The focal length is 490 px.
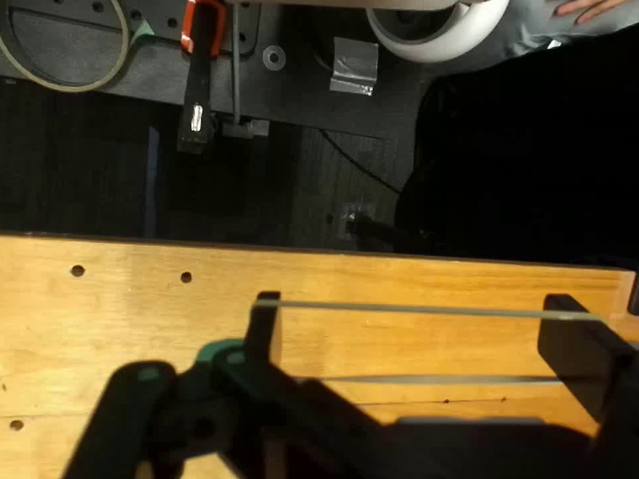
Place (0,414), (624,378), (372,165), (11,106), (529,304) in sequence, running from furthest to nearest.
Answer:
(372,165)
(11,106)
(529,304)
(0,414)
(624,378)

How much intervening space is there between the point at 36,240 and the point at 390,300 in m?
0.297

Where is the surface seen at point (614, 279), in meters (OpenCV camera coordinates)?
(0.314, 0.042, 0.519)

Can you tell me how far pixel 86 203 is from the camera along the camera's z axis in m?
1.226

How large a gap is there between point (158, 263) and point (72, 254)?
0.206ft

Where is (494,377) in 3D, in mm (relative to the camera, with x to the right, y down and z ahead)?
(181, 143, 504)

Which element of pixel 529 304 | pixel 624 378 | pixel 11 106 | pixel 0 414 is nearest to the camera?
pixel 624 378

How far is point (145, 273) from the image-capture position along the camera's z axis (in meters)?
0.391

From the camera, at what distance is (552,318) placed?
152mm

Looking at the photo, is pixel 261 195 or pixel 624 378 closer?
pixel 624 378

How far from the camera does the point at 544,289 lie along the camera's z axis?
498 millimetres

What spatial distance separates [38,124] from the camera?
45.96 inches

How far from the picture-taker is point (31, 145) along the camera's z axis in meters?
1.171

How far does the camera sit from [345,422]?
8.6 centimetres

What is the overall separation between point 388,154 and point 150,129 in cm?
65.5

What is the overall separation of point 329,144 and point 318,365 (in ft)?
3.259

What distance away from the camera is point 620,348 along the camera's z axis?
4.95 inches

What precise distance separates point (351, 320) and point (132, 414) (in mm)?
362

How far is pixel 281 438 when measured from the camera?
0.091m

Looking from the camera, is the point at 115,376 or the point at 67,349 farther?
the point at 67,349

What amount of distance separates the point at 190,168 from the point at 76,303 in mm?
937

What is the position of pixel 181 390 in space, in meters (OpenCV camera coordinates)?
(-0.031, 0.034, 0.110)

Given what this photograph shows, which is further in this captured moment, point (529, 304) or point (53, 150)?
point (53, 150)
